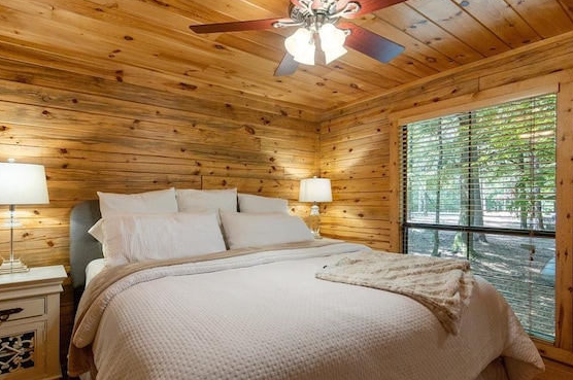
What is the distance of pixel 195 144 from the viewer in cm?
311

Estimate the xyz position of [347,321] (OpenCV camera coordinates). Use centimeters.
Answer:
(20, 44, 111)

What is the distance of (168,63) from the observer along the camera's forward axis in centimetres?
261

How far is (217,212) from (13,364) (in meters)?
1.55

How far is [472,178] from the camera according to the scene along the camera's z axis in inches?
105

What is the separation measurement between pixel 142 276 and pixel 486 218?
247 centimetres

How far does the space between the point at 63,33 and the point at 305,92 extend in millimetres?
2014

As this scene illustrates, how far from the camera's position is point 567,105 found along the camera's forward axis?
2193 mm

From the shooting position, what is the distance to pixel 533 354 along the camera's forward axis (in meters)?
1.61

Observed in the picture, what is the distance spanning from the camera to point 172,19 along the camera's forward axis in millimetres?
1976

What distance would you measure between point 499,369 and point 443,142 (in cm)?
183

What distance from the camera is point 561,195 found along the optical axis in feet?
7.19

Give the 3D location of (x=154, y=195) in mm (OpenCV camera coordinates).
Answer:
(-1023, 40, 2550)

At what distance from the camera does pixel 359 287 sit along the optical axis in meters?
1.48

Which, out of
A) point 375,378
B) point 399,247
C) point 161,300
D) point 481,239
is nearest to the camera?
point 375,378

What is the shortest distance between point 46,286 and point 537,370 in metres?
2.71

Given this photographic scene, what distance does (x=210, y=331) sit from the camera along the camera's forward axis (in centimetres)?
100

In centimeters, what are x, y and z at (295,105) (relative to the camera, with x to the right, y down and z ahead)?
(10, -95, 378)

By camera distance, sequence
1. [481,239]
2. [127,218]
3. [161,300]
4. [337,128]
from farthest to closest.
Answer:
[337,128], [481,239], [127,218], [161,300]

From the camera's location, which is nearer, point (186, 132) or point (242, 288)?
point (242, 288)

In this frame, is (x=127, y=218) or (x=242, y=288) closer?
(x=242, y=288)

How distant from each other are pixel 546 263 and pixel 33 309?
331cm

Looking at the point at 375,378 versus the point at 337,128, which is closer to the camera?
the point at 375,378
